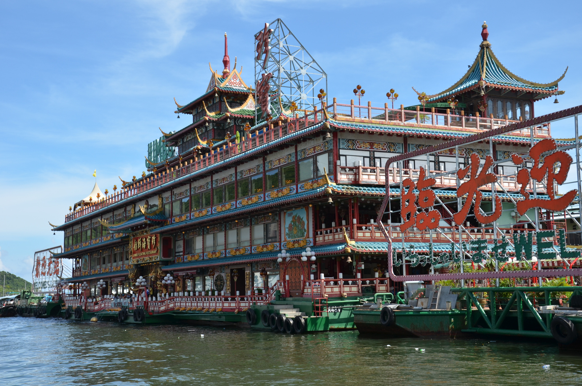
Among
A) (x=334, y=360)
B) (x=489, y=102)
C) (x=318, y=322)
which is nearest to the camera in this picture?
(x=334, y=360)

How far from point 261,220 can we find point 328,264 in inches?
260

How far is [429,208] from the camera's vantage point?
3142 centimetres

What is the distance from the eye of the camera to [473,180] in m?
25.8

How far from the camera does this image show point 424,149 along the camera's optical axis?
90.0ft

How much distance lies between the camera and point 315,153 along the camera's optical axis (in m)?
38.1

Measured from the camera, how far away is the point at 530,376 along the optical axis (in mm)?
17594

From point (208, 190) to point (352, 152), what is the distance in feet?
51.0

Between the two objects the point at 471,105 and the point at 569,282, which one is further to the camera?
the point at 471,105

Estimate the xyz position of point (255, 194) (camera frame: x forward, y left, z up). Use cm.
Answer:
(4325, 236, -11)

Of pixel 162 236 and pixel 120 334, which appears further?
pixel 162 236

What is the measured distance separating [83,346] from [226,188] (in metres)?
18.8

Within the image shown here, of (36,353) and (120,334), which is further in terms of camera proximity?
(120,334)

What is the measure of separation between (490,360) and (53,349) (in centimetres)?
2006

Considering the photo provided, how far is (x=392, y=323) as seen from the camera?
2692 cm

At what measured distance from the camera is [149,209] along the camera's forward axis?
5700 cm

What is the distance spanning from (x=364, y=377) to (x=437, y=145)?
12285 millimetres

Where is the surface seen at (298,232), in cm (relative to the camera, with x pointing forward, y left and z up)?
(3916, -45, -240)

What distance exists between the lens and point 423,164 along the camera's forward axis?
3934 cm

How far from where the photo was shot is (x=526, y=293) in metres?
24.6

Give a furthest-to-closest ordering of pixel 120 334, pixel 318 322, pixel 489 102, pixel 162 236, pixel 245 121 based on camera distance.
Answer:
1. pixel 245 121
2. pixel 162 236
3. pixel 489 102
4. pixel 120 334
5. pixel 318 322

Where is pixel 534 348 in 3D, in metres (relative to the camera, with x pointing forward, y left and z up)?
(22.48, -8.45, -5.38)

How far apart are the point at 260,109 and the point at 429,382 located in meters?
42.6
